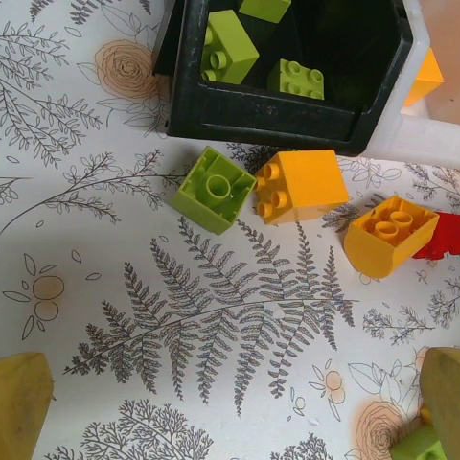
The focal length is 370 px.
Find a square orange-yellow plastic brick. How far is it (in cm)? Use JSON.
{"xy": [300, 186], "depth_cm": 19.6}
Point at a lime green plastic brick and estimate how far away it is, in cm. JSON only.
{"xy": [211, 196], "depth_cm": 18.6}
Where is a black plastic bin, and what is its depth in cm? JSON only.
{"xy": [357, 40], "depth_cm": 21.6}
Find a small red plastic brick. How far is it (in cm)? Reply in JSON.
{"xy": [453, 234], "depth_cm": 23.3}
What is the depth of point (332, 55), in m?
0.237
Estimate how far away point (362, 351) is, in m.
0.219
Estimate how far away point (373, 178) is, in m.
0.264
